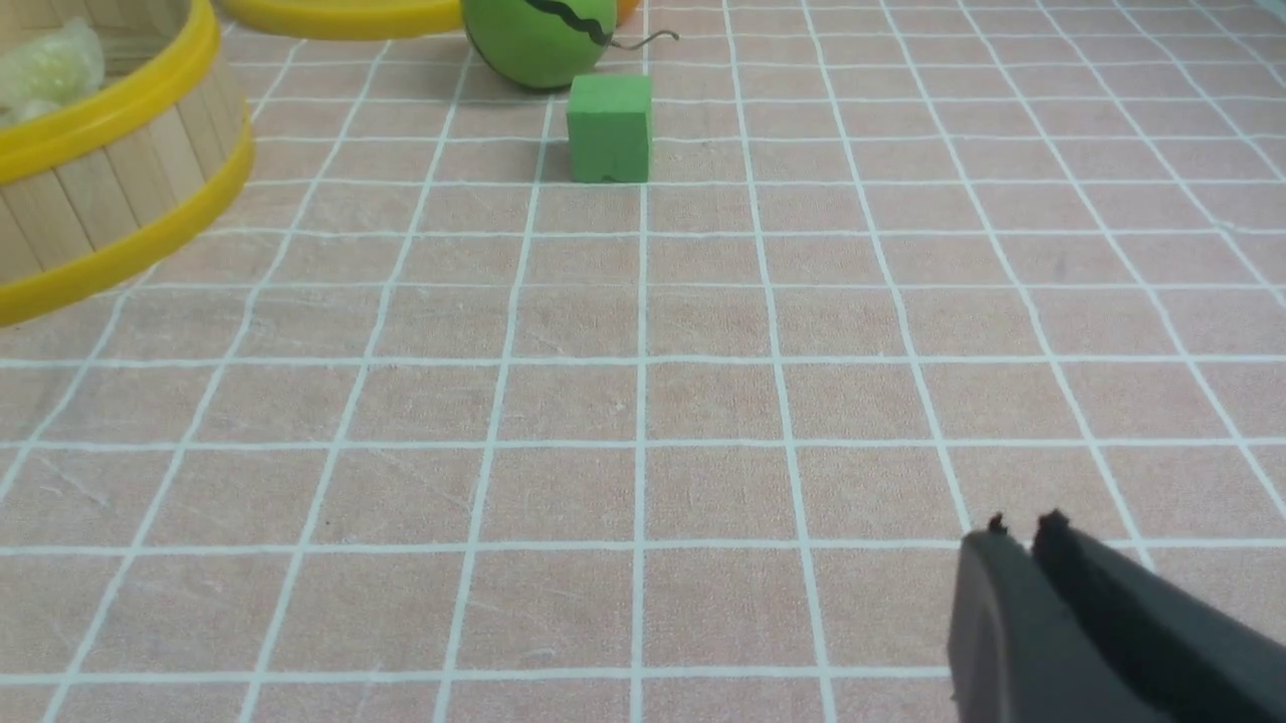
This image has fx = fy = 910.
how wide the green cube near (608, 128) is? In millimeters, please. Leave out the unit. 35
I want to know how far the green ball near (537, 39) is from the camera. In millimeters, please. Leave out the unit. 430
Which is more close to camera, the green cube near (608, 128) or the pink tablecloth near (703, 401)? pink tablecloth
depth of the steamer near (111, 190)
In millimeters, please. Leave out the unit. 335
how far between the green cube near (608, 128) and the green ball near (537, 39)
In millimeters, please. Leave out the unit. 77
